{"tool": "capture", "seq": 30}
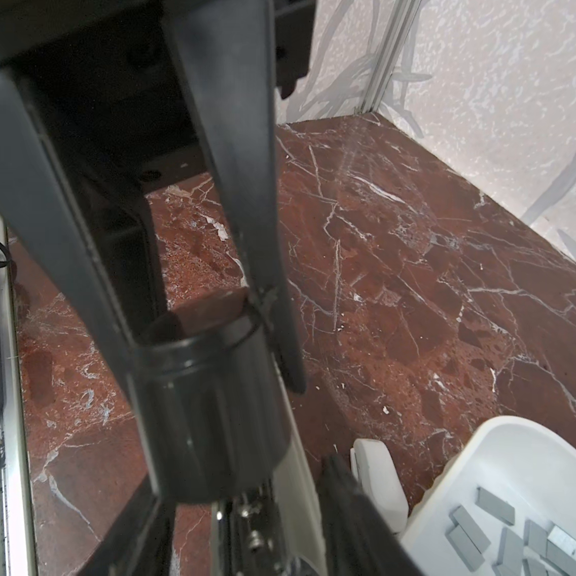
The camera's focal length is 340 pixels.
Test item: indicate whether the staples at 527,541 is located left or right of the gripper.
right
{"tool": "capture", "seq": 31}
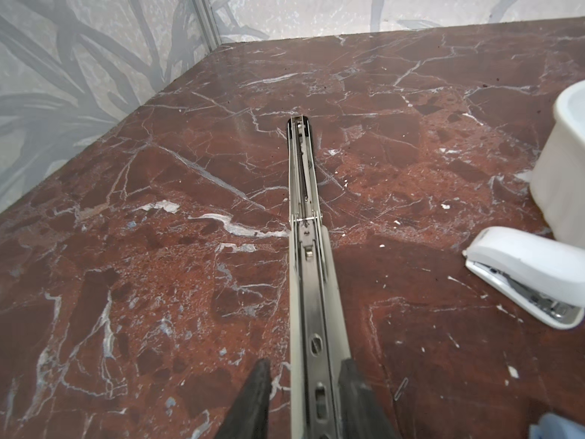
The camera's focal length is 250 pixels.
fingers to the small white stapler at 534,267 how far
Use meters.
0.134
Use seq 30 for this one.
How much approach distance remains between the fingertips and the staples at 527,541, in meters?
0.085
